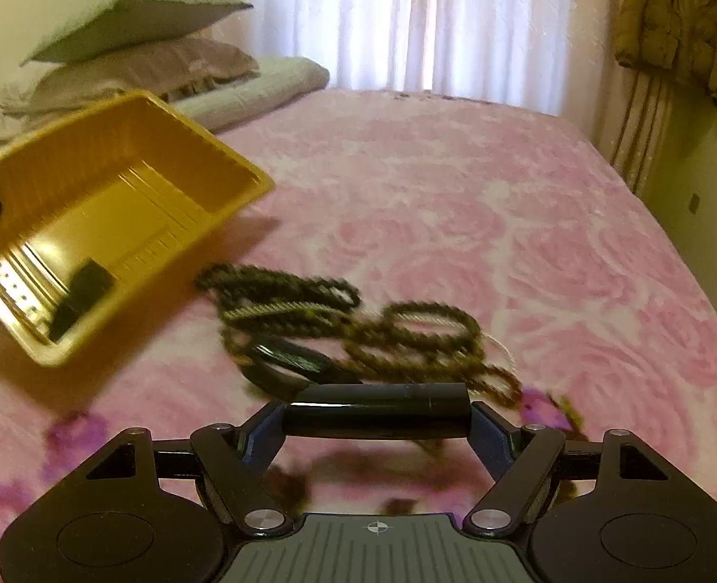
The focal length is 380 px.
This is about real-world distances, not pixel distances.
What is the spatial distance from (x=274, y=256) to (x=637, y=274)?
329mm

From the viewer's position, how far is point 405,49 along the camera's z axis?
1.53 metres

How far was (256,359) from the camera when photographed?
19.2cm

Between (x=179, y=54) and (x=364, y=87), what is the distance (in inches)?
49.15

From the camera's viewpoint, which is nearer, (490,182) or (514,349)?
(514,349)

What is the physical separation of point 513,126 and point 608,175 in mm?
332

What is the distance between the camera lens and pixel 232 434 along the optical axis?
96 millimetres

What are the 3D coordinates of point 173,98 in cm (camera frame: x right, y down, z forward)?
(-38.0, -39.9, 65.5)

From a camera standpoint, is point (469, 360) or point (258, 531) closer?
point (258, 531)

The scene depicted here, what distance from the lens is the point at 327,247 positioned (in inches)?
12.88

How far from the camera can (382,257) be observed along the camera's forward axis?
31.3 cm

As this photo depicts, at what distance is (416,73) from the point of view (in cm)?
157.9

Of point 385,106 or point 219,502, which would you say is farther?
point 385,106

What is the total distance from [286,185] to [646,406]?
1.423ft

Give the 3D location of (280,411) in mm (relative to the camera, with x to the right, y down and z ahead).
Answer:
(-26, 40, 122)

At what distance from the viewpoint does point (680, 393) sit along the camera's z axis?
0.586 feet

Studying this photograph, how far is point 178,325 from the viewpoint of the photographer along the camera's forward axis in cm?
24.3
